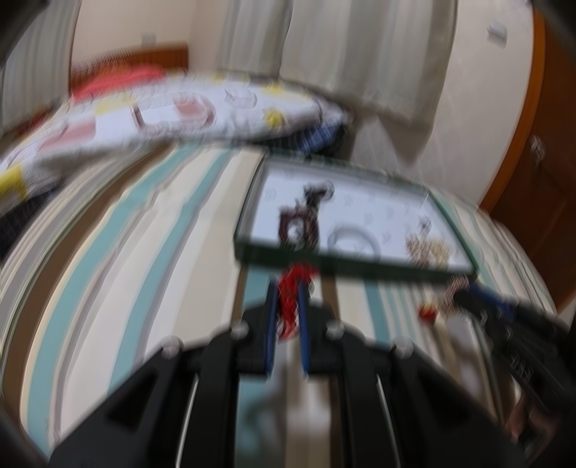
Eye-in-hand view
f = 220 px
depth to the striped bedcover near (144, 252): 20.3 centimetres
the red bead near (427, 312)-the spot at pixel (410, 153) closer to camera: the red bead near (427, 312)
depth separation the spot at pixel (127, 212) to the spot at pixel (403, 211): 12.2 centimetres
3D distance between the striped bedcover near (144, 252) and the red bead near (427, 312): 31.5 centimetres
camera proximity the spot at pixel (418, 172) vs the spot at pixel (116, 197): the spot at pixel (116, 197)
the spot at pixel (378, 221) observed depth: 32.0 centimetres
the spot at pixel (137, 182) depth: 29.2 centimetres
